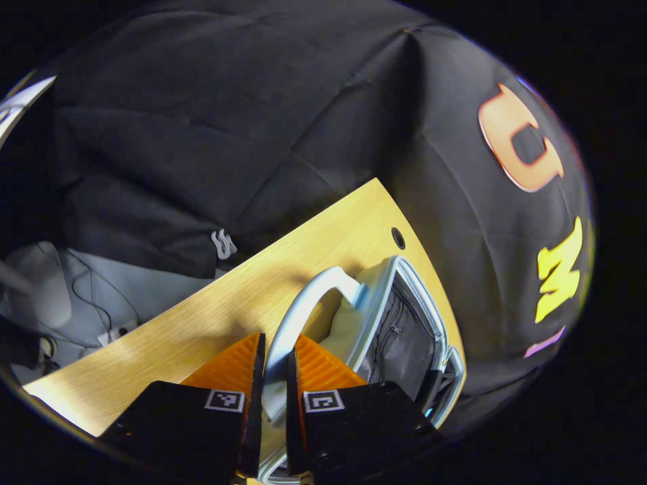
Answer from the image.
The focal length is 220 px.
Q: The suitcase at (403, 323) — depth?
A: 240 mm
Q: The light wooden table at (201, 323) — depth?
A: 114 mm
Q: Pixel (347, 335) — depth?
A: 149 mm
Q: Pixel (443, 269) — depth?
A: 565 mm
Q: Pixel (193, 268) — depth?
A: 736 mm
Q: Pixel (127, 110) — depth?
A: 238 mm
